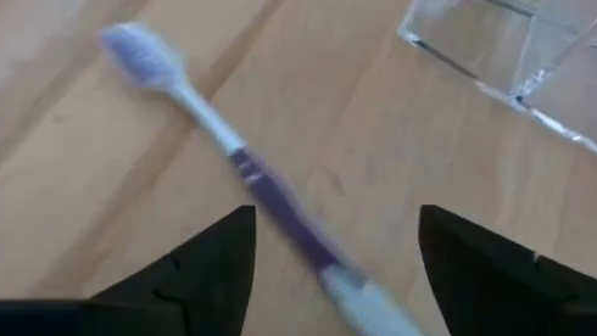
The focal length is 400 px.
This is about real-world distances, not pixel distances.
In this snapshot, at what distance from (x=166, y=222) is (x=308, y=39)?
9.3 centimetres

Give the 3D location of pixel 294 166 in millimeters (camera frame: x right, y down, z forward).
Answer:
(-2, -1, 142)

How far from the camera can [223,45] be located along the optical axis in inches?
6.18

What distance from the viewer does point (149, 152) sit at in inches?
5.38

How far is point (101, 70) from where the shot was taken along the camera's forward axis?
0.479ft

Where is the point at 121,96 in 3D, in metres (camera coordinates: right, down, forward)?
(-0.065, -0.026, 0.143)

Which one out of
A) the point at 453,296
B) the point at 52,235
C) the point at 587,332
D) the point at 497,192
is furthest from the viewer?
the point at 497,192

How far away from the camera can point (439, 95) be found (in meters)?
0.161

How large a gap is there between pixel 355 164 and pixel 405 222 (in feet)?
0.088

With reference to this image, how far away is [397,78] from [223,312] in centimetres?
12.1

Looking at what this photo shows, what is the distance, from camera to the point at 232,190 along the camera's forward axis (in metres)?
0.135

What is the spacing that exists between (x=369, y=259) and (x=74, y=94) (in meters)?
0.120

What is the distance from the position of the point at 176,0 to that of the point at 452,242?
14.4 cm

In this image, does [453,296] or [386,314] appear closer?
[453,296]

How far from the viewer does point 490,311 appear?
0.241 ft

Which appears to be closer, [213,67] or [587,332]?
[587,332]

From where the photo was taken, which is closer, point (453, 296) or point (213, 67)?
point (453, 296)

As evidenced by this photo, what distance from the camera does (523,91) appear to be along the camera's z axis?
0.167m

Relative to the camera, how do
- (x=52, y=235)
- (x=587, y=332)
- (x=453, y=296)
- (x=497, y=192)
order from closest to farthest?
1. (x=587, y=332)
2. (x=453, y=296)
3. (x=52, y=235)
4. (x=497, y=192)

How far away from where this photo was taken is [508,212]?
14.6 cm

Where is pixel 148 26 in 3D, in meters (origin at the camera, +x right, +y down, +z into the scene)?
(-0.061, -0.057, 0.156)

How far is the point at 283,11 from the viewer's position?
167 mm
